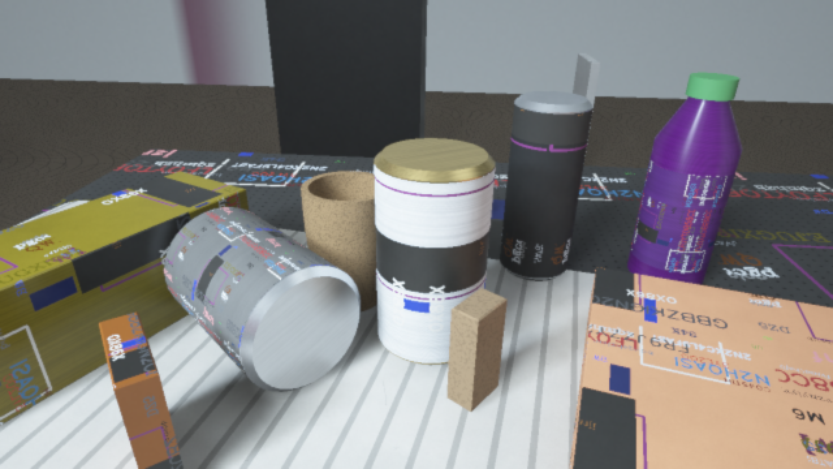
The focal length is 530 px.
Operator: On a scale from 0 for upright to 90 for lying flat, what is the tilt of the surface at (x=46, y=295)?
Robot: About 0°
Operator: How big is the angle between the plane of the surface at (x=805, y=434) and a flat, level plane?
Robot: About 0°
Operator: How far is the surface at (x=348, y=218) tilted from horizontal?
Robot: About 89°
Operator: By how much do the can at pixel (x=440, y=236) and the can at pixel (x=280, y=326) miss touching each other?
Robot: About 0.5 inches
